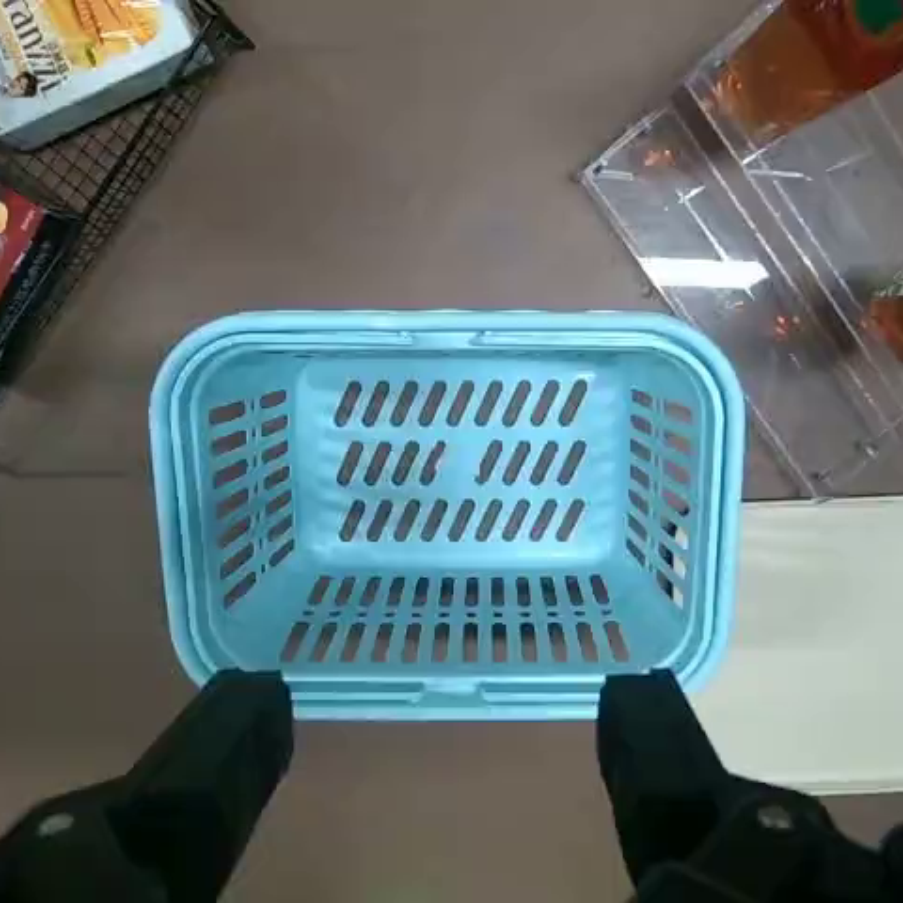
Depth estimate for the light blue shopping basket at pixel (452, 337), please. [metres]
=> 0.39
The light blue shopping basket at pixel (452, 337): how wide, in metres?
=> 0.32
